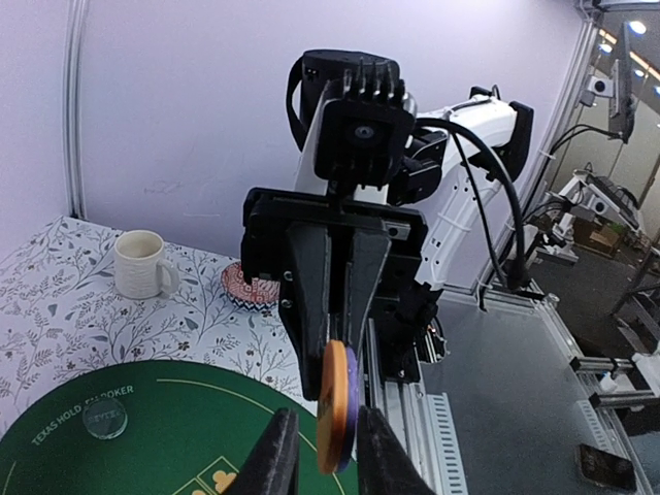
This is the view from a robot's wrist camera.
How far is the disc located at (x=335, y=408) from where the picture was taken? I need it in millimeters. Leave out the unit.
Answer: 94
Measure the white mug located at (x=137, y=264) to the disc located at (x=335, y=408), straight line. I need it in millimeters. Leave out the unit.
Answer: 518
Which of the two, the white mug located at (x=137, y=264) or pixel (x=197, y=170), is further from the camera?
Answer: pixel (x=197, y=170)
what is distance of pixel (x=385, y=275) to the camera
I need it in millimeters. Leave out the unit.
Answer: 193
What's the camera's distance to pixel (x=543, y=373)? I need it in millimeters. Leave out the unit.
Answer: 609
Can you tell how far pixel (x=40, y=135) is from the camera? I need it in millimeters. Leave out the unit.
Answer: 543
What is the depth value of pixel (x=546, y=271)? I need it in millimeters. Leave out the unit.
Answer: 3037
